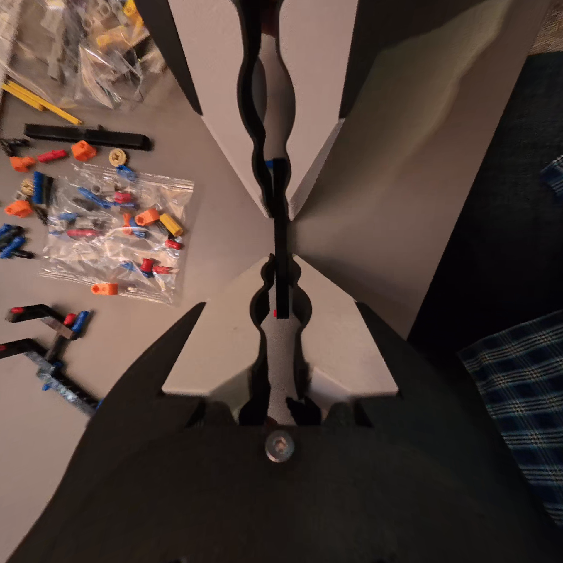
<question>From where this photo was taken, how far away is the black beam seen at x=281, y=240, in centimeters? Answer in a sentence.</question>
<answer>The distance from the camera to the black beam seen at x=281, y=240 is 15.2 cm.</answer>
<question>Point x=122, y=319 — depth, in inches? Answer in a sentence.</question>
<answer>Measured from the camera, point x=122, y=319 is 7.0 in away.</answer>
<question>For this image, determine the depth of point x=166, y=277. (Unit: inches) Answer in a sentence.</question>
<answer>From the lens, point x=166, y=277 is about 6.7 in away.</answer>
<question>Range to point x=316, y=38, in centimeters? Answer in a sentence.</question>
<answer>Relative to the camera, point x=316, y=38 sits at a depth of 8.0 cm.</answer>
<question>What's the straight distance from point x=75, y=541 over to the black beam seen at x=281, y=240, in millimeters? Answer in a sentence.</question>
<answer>As the crow flies, point x=75, y=541 to the black beam seen at x=281, y=240 is 136 mm.</answer>
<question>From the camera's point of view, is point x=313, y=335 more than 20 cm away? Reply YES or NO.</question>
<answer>NO</answer>
